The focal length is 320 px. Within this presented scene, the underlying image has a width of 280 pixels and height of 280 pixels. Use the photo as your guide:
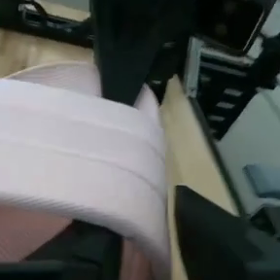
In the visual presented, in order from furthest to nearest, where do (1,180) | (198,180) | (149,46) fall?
1. (198,180)
2. (149,46)
3. (1,180)

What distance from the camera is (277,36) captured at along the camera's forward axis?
712mm

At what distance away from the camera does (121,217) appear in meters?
0.079

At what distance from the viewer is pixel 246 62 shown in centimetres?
75.5

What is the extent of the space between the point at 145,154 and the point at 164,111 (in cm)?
47.3

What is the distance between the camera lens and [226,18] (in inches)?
8.33

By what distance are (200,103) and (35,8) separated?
429 mm

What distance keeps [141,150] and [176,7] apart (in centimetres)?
9.9

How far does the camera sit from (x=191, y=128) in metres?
0.560

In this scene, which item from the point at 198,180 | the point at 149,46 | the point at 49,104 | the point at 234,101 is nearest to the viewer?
the point at 49,104

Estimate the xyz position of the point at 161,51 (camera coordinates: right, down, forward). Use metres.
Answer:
(0.012, -0.049, 0.176)

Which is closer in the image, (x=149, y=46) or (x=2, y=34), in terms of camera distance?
(x=149, y=46)

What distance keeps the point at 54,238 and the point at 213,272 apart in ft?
0.123

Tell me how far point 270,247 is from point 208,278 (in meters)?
0.019

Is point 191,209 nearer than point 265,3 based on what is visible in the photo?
Yes

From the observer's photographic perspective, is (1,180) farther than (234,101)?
No

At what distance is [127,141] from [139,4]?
9.6 cm

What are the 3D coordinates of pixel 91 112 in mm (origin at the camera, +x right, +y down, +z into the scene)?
(-17, -9, 107)

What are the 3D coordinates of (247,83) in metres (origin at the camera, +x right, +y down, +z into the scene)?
(0.255, -0.133, 0.768)

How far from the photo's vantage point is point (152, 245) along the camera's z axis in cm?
8.1

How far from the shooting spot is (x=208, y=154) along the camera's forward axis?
0.527 metres

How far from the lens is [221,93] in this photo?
774mm

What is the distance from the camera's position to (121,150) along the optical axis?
9.8 cm
